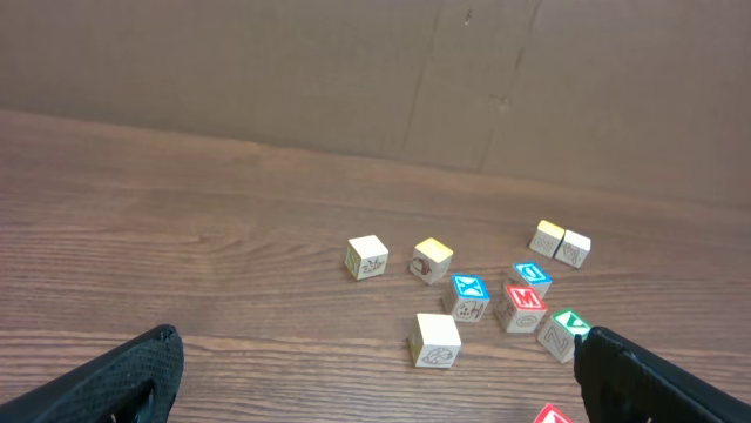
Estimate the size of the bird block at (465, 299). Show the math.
Actual size ≈ 4.4 cm
Opposite edges: (458, 320), (475, 275)
Size in pixels = √((475 - 458)² + (320 - 275)²) = 48 px
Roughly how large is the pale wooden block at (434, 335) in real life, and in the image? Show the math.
Actual size ≈ 4.0 cm
Opposite edges: (433, 367), (436, 314)
Size in pixels = √((436 - 433)² + (367 - 314)²) = 53 px
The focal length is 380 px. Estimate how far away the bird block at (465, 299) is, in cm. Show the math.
Depth = focal length × actual size / size in pixels = 380 × 4.4 / 48 = 34.8 cm
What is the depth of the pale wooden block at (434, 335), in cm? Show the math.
Depth = focal length × actual size / size in pixels = 380 × 4.0 / 53 = 28.7 cm
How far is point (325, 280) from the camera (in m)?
0.361
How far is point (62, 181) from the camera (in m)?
0.412
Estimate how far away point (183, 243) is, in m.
0.366
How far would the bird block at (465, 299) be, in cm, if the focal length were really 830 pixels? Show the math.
Depth = focal length × actual size / size in pixels = 830 × 4.4 / 48 = 76.1 cm
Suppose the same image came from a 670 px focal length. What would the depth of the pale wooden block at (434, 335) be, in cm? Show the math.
Depth = focal length × actual size / size in pixels = 670 × 4.0 / 53 = 50.6 cm
